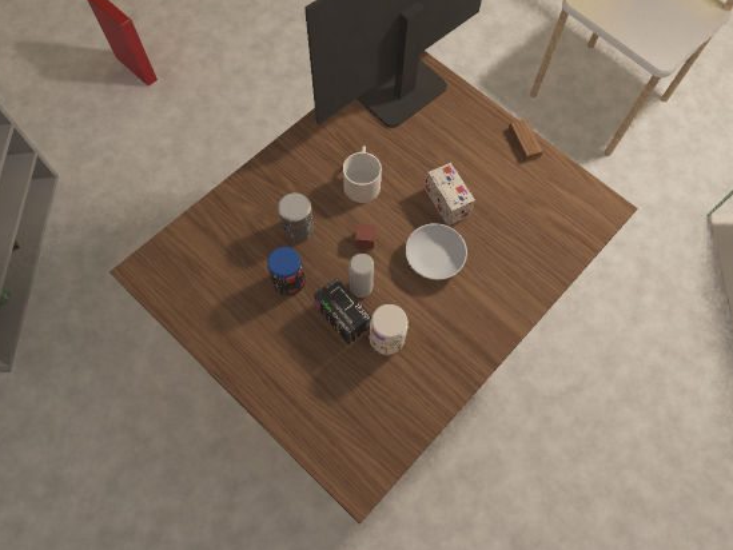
(1) Not the pixel distance, the real one: how far is the box at pixel (449, 194) from the block at pixel (365, 236)? I need it in m. Number only.
Solution: 0.22
(2) Not the pixel distance, the real one: how far is pixel (585, 518) from the monitor at pixel (386, 38)? I need it in m. Number only.
Solution: 1.47
(3) Not the pixel distance, the real one: how far is pixel (506, 399) from pixel (541, 434)? I need it in m. Number only.
Solution: 0.15
(4) Not the pixel distance, the real one: how far is pixel (450, 51) from pixel (446, 50)? I need it in m. Number only.
Solution: 0.02
(5) Not the pixel distance, the real one: how far is pixel (706, 110) from pixel (401, 447)? I need it in m. Number only.
Solution: 2.02
(6) How far does the camera sit from the monitor at pixel (386, 38)? I need it in m. Number only.
Solution: 1.43
